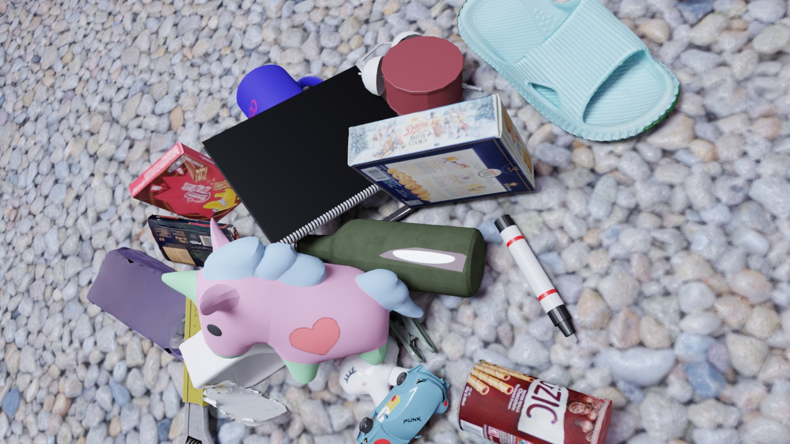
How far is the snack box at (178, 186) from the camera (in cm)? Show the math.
Opposite edges: (161, 156), (218, 220)
Physical size: about 10.9 cm
Apparent size = sqrt((218 - 161)^2 + (220 - 156)^2) = 86 px
Focal length: about 570 px
Distance from the camera = focal length * physical size / apparent size = 570 * 10.9 / 86 = 72.2 cm
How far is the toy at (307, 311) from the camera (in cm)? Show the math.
Opposite edges: (161, 276), (387, 340)
Physical size: about 22.4 cm
Apparent size = sqrt((387 - 161)^2 + (340 - 276)^2) = 235 px
Distance from the camera = focal length * physical size / apparent size = 570 * 22.4 / 235 = 54.3 cm
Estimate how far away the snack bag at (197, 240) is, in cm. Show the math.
Opposite edges: (148, 225), (239, 236)
Physical size: about 12.1 cm
Apparent size = sqrt((239 - 148)^2 + (236 - 225)^2) = 92 px
Distance from the camera = focal length * physical size / apparent size = 570 * 12.1 / 92 = 75.0 cm
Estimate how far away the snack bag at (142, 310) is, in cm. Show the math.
Opposite edges: (93, 281), (183, 341)
Physical size: about 14.4 cm
Apparent size = sqrt((183 - 93)^2 + (341 - 281)^2) = 108 px
Distance from the camera = focal length * physical size / apparent size = 570 * 14.4 / 108 = 76.0 cm
